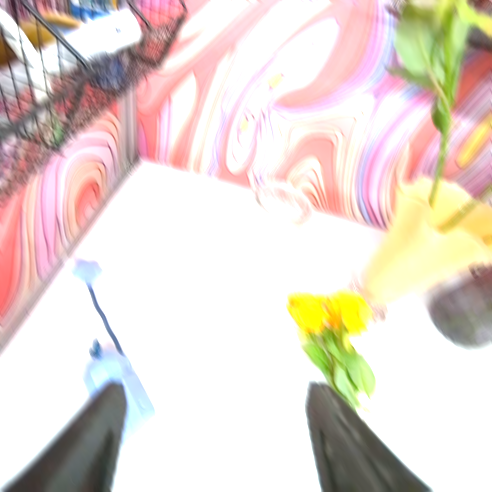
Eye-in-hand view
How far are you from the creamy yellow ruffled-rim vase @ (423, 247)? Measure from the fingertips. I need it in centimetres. From the fingertips, the distance to the creamy yellow ruffled-rim vase @ (423, 247) comes to 37.4 centimetres.
